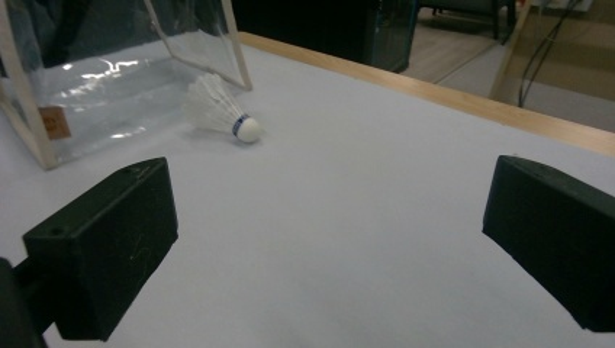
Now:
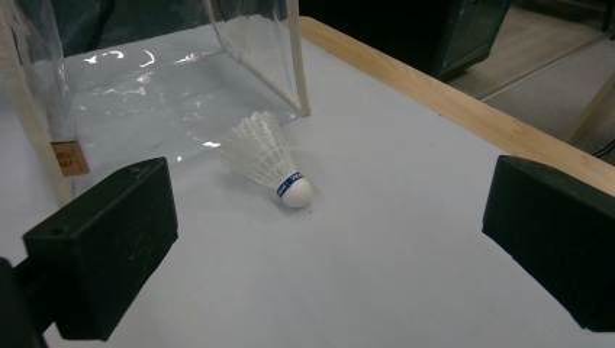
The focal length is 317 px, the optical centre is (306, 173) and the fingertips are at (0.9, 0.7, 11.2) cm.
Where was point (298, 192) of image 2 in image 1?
[249, 128]
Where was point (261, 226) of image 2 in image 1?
[223, 158]
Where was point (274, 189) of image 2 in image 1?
[230, 131]
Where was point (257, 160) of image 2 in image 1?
[212, 107]
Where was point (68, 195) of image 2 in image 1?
[53, 158]
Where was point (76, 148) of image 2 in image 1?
[59, 114]
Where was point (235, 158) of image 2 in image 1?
[194, 108]
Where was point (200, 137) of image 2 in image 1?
[160, 113]
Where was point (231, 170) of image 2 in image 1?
[193, 128]
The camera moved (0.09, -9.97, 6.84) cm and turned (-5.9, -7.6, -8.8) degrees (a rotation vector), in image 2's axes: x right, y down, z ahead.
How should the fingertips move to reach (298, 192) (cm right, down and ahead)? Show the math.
In image 1: (249, 128)
Lens distortion: small
Without the rotation = (249, 128) rotated by (5.9, 7.6, 8.8) degrees = (301, 90)
Shift in y = 90 - 192 = -102 px
Pixels from centre = 90 - 173 = -83 px
Depth = (focal length * move down - pixels from centre * move ahead) / shift = (317 * (-9.97) - (-83) * 6.84) / (-102) = (-3160.49 - (-567.72)) / (-102) = -2592.77 / (-102) = 25.4 cm
Right of the camera = (x - centre x) * depth / focal length = (298 - 306) * 25.4 / 317 = -0.6 cm
Down from the camera = (y - centre y) * depth / focal length = (192 - 173) * 25.4 / 317 = 1.5 cm
From the fingertips = (right, down, depth) - fingertips = (-0.6, 1.5, 25.4) - (0.9, 0.7, 11.2) = (-1.5, 0.8, 14.2) cm
Between the fingers? no
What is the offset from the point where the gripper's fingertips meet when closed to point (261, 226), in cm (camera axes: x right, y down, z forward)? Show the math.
In image 1: (223, 158)
Lens distortion: small
Without the rotation = (223, 158) rotated by (5.9, 7.6, 8.8) degrees = (272, 117)
Shift in y = 117 - 226 = -109 px
Pixels from centre = 117 - 173 = -56 px
Depth = (focal length * move down - pixels from centre * move ahead) / shift = (317 * (-9.97) - (-56) * 6.84) / (-109) = (-3160.49 - (-383.04)) / (-109) = -2777.45 / (-109) = 25.5 cm
Right of the camera = (x - centre x) * depth / focal length = (261 - 306) * 25.5 / 317 = -3.6 cm
Down from the camera = (y - centre y) * depth / focal length = (226 - 173) * 25.5 / 317 = 4.3 cm
From the fingertips = (right, down, depth) - fingertips = (-3.6, 4.3, 25.5) - (0.9, 0.7, 11.2) = (-4.5, 3.6, 14.3) cm
Between the fingers? no
